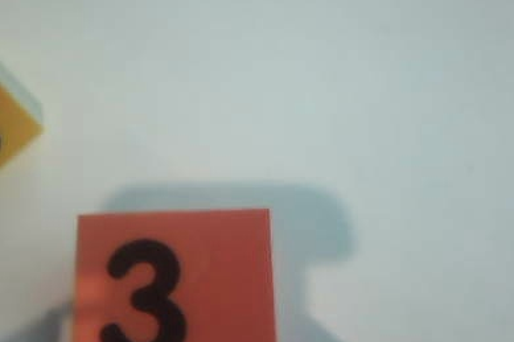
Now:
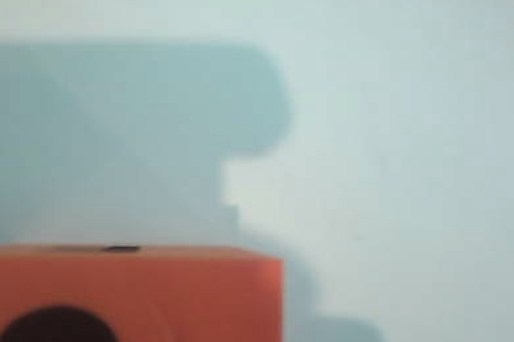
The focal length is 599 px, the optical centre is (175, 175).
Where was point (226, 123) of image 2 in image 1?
[245, 154]
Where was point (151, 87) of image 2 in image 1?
[194, 134]
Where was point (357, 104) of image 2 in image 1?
[334, 136]
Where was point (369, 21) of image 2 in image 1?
[338, 81]
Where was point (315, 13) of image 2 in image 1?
[301, 80]
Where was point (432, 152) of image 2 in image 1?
[391, 164]
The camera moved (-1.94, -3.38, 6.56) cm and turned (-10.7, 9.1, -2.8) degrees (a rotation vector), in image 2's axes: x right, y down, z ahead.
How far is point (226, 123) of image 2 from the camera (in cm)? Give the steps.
Match in image 1: (245, 154)
Lens distortion: small
Without the rotation = (245, 154) rotated by (10.7, -9.1, 2.8) degrees = (154, 41)
Disparity in y = 41 − 123 = -82 px
Pixels from centre = 41 − 175 = -134 px
Depth = (focal length × move down − pixels from centre × move ahead) / disparity = (599 × (-3.38) − (-134) × 6.56) / (-82) = (-2024.62 − (-879.04)) / (-82) = -1145.58 / (-82) = 14.0 cm
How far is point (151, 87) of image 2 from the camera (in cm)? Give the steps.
Match in image 1: (194, 134)
Lens distortion: small
Without the rotation = (194, 134) rotated by (10.7, -9.1, 2.8) degrees = (102, 16)
Disparity in y = 16 − 87 = -71 px
Pixels from centre = 16 − 175 = -159 px
Depth = (focal length × move down − pixels from centre × move ahead) / disparity = (599 × (-3.38) − (-159) × 6.56) / (-71) = (-2024.62 − (-1043.04)) / (-71) = -981.58 / (-71) = 13.8 cm
